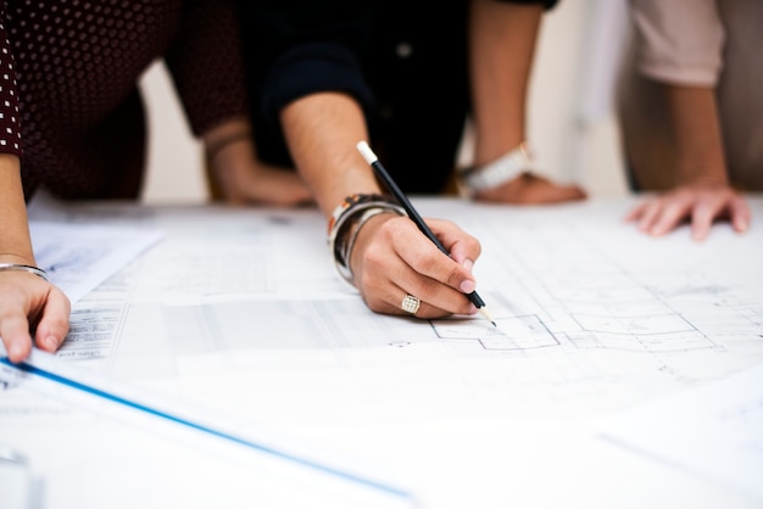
Camera distance of the beaded bracelet near x=352, y=225, in centimeters? Use a full sentence.
From the lens, the beaded bracelet near x=352, y=225 is about 81.3 cm away.
Depth ordering question: the white bracelet near x=499, y=169 in front of the black pencil near x=413, y=214 relative to the camera?
No.
Of the two, point x=656, y=336 and point x=655, y=177, which is closest to the camera? Use a full sentence.
Comparing how far point x=656, y=336 and point x=655, y=177 are from the camera, the nearer is point x=656, y=336.
